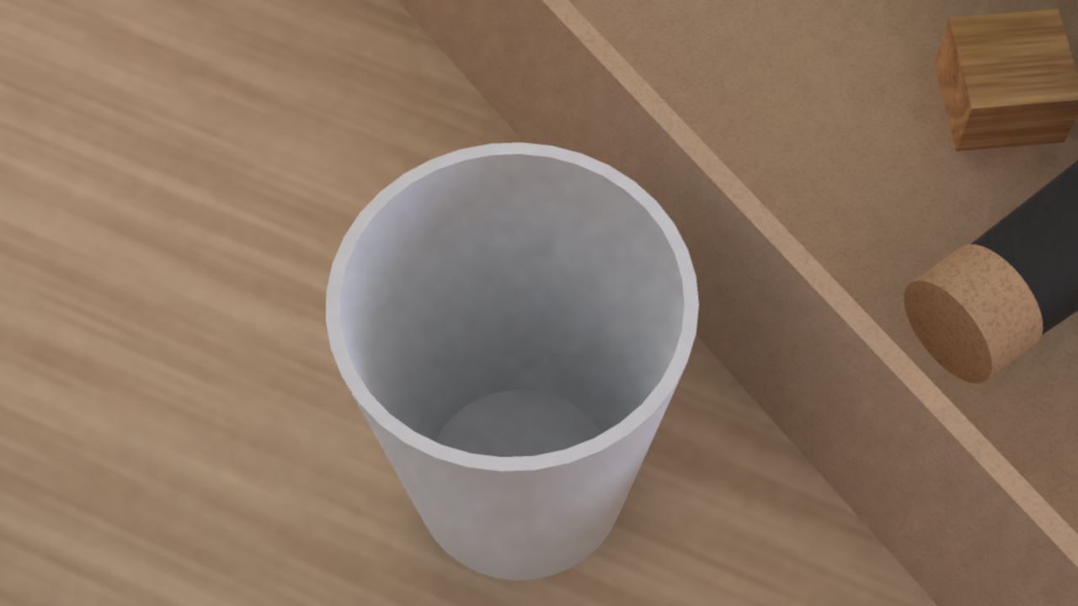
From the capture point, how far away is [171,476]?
44.0cm

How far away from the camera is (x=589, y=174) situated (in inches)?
14.45

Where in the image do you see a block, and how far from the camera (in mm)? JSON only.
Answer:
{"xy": [1007, 80], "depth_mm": 469}

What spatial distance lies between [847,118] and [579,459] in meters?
0.194

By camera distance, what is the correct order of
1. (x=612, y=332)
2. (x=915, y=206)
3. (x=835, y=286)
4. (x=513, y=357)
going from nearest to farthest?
(x=835, y=286), (x=612, y=332), (x=513, y=357), (x=915, y=206)

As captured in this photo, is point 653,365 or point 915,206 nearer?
point 653,365

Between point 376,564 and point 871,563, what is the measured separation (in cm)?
12.6

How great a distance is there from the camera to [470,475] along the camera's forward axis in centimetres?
33.9

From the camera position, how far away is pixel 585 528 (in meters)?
0.395

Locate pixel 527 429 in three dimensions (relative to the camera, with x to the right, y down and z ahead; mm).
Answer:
(-3, 33, 442)

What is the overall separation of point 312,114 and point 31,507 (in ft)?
0.456

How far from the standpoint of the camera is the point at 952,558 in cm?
39.9

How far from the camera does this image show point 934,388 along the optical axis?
0.368m

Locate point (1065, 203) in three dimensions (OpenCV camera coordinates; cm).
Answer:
(13.0, -2.5, 41.4)

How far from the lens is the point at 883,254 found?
0.467 metres

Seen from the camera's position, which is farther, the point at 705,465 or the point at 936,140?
the point at 936,140

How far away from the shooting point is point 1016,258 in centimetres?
40.6

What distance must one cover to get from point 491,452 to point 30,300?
0.449 feet
